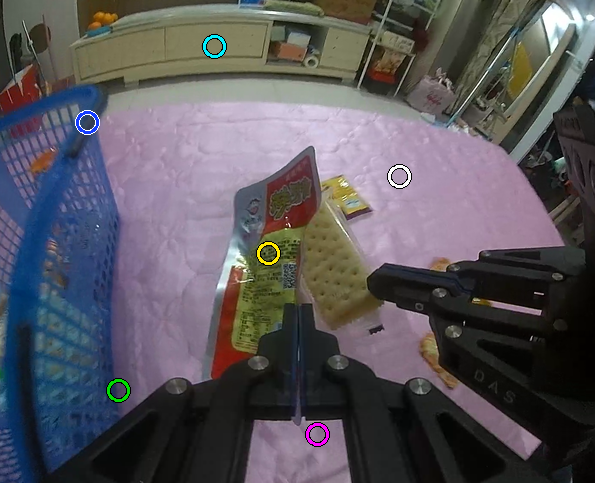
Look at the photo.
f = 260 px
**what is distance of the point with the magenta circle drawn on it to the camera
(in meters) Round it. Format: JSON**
{"answer_m": 0.15}

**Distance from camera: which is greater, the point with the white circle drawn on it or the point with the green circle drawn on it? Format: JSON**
{"answer": "point with the white circle drawn on it"}

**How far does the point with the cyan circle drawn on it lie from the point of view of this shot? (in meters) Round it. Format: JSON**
{"answer_m": 1.03}

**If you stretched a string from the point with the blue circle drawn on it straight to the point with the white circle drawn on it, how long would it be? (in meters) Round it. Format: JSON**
{"answer_m": 0.33}

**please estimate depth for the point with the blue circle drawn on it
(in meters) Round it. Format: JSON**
{"answer_m": 0.10}

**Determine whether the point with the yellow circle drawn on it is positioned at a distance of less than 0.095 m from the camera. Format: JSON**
{"answer": false}

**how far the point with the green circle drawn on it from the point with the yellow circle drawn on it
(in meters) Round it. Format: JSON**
{"answer_m": 0.15}

